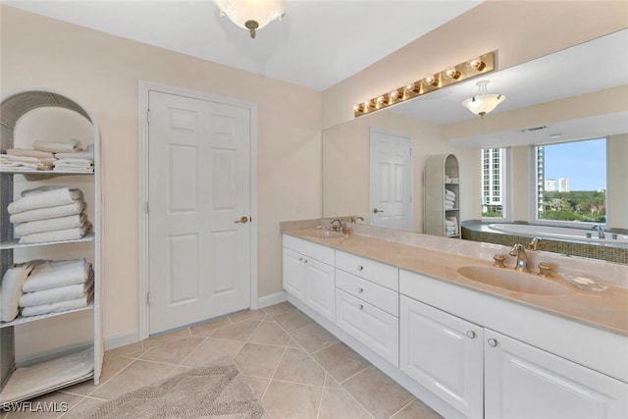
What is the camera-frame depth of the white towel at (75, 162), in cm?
163.8
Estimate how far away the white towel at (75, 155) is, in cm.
171.4
